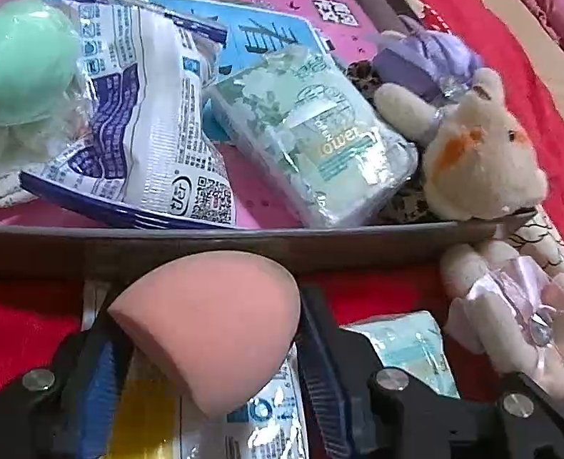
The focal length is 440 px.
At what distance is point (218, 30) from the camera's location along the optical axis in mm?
183

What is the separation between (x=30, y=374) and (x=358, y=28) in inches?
11.18

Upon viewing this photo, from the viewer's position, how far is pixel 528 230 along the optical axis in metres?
0.220

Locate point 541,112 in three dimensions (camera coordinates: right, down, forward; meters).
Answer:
(0.247, -0.099, 0.349)

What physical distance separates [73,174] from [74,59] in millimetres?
39

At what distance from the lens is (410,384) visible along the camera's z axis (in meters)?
0.081

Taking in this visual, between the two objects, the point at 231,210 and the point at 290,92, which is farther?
the point at 290,92

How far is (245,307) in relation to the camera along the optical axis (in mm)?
96

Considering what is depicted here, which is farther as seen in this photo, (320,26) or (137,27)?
(320,26)

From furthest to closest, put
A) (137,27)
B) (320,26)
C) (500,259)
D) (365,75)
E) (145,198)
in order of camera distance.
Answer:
(320,26), (365,75), (500,259), (137,27), (145,198)

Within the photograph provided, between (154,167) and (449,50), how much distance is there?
14.4cm

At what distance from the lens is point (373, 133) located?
16.6 cm

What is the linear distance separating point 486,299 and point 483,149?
0.056 metres

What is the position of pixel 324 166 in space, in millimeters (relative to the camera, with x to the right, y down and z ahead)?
(16, -22, 158)

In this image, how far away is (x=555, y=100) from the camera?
0.424m

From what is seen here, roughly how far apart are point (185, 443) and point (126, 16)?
15.3 centimetres

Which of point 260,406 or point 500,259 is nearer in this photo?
point 260,406

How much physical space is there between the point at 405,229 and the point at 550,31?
72.6 cm

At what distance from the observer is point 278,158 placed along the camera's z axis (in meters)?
0.157

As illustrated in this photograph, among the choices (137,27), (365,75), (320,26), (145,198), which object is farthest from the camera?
(320,26)

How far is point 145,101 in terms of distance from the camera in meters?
0.131

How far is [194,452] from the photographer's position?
4.52 inches

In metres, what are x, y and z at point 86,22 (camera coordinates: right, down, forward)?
(-0.073, -0.078, 0.141)
